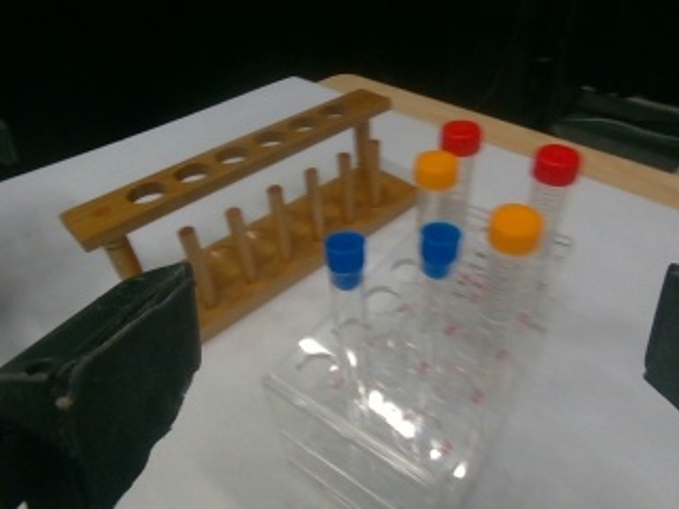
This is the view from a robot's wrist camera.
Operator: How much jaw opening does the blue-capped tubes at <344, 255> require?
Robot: From the image, the width of the blue-capped tubes at <344, 255> is estimated at 1.5 centimeters.
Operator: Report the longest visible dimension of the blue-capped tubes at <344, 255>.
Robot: Lengthwise, the blue-capped tubes at <344, 255> comes in at around 6.2 centimeters.
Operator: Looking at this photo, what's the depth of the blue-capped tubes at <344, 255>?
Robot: The blue-capped tubes at <344, 255> lies at roughly 17.6 centimeters from the camera.
